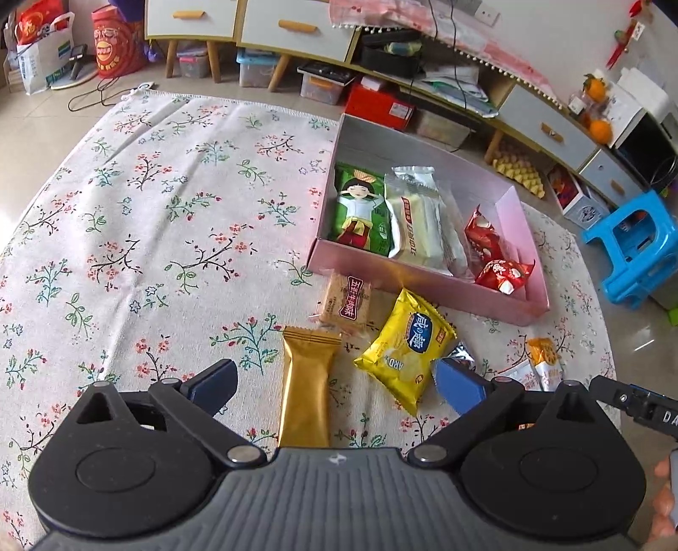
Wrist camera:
Find a yellow chip bag and give the pixel. Don't guess: give 'n/a' if it isn't shown.
(406,348)
Locate a pink box with one point. Don't guess: give 'n/a' if it isn't shown.
(423,288)
Check whether the camera can see a green packet.
Yes.
Point to a gold bar. Don't guess: give 'n/a' if it isn't shown.
(307,390)
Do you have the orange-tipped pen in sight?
No.
